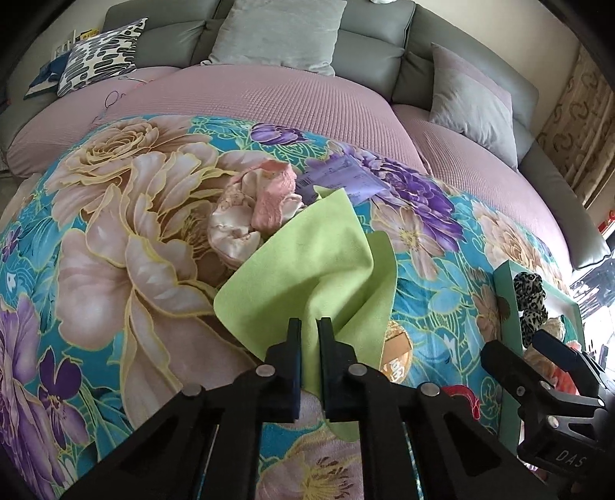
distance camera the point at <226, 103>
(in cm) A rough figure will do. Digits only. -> 31
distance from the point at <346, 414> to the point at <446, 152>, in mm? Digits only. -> 560
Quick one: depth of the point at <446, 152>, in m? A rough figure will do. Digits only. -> 0.42
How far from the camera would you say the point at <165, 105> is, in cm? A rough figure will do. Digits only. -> 29
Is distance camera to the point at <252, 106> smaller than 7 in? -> no
